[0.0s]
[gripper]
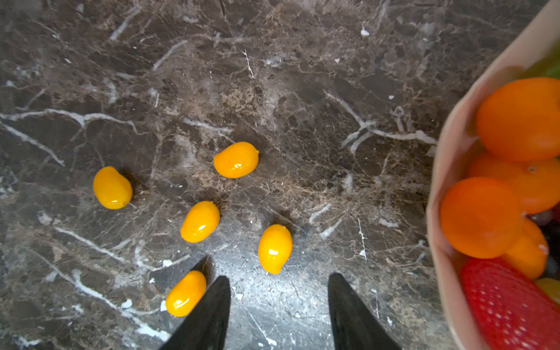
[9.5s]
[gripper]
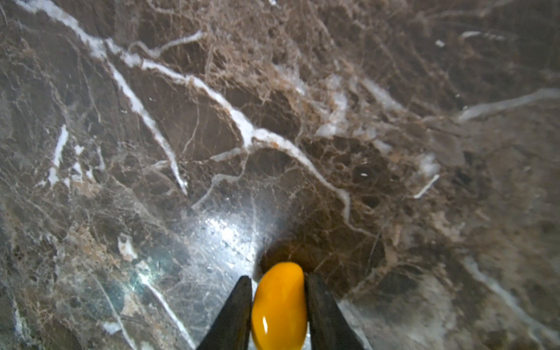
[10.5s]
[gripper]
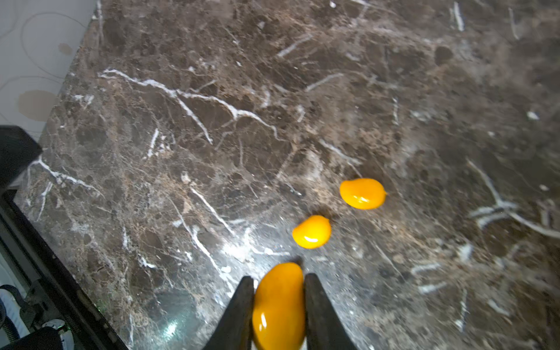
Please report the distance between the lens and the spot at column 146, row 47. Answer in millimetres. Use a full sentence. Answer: The spot at column 146, row 47 has a depth from the camera of 286 mm.
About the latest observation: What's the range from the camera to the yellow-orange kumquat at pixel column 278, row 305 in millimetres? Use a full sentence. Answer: Relative to the camera, the yellow-orange kumquat at pixel column 278, row 305 sits at a depth of 79 mm.
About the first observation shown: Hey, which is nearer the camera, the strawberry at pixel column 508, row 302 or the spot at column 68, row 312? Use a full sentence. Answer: The nearer to the camera, of the strawberry at pixel column 508, row 302 and the spot at column 68, row 312, is the strawberry at pixel column 508, row 302.
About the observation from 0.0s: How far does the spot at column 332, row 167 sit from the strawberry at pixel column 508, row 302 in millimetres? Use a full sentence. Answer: The real-world distance between the strawberry at pixel column 508, row 302 and the spot at column 332, row 167 is approximately 124 mm.
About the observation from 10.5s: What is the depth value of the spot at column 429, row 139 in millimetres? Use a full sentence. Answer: Measured from the camera, the spot at column 429, row 139 is 185 mm away.
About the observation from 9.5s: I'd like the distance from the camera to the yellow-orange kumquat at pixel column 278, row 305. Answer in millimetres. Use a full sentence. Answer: Judging by eye, the yellow-orange kumquat at pixel column 278, row 305 is 80 mm from the camera.
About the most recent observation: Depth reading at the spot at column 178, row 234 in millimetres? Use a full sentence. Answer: The spot at column 178, row 234 sits 255 mm from the camera.
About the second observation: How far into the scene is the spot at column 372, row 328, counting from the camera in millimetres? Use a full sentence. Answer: Relative to the camera, the spot at column 372, row 328 sits at a depth of 93 mm.
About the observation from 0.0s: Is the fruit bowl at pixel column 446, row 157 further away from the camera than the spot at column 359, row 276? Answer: Nope.
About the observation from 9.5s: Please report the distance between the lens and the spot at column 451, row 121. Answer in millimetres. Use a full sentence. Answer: The spot at column 451, row 121 is at a depth of 79 mm.
